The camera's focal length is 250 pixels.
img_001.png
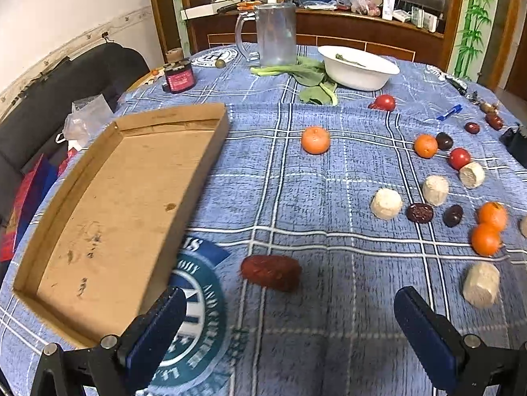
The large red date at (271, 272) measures 2.5 centimeters across.
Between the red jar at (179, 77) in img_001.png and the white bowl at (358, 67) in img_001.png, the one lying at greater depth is the red jar.
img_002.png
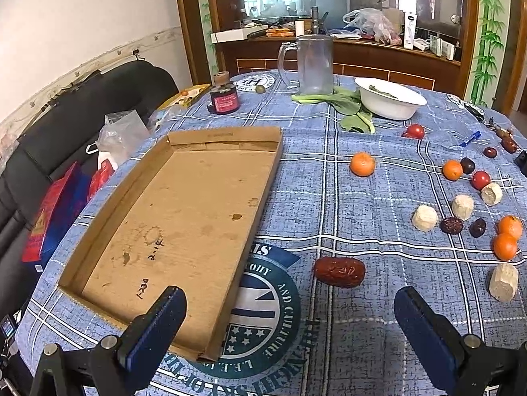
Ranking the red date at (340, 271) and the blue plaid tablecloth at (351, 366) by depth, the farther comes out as the red date.
